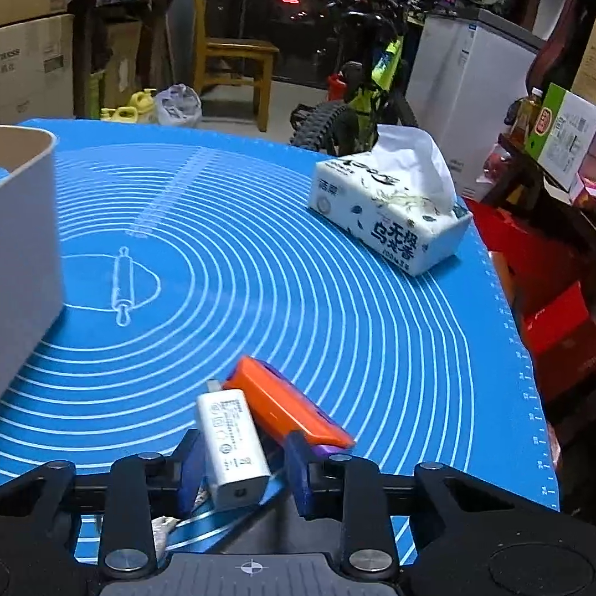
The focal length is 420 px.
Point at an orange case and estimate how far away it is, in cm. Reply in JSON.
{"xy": [281, 399], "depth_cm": 19.5}
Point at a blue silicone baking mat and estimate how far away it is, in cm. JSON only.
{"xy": [308, 299], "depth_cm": 29.6}
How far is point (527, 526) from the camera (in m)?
0.057
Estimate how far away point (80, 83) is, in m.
0.998
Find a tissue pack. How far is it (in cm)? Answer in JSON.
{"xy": [386, 216], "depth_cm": 32.2}
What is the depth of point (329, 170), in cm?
34.9
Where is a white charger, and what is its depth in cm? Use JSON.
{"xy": [232, 446], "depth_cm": 17.2}
